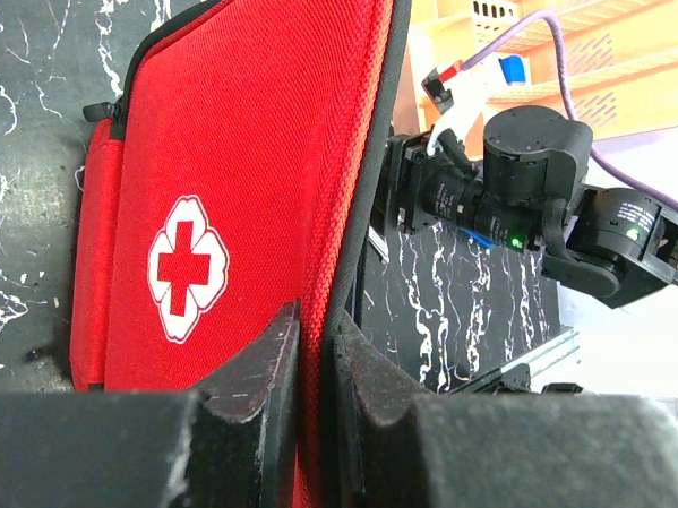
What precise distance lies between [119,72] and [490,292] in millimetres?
577

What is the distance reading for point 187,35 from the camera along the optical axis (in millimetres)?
219

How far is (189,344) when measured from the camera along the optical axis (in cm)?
18.6

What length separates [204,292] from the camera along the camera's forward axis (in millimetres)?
183

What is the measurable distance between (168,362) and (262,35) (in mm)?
144

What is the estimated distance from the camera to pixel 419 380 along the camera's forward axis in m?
0.59

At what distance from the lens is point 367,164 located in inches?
4.94

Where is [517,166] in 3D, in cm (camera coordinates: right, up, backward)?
(12.8, 6.2, -32.1)

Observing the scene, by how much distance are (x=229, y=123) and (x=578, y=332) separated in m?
0.89

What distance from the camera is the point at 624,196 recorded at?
34.4cm

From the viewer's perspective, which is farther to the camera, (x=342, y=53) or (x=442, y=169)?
(x=442, y=169)

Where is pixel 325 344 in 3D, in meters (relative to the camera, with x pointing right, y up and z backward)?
(-0.004, -0.024, -0.119)

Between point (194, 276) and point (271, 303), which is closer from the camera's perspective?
point (271, 303)

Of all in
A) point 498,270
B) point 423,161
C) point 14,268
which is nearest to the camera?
point 14,268

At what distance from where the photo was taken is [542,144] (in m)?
0.31

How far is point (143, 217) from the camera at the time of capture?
9.15 inches

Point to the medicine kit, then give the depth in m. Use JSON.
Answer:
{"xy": [251, 152], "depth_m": 0.167}

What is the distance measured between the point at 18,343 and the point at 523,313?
708 mm
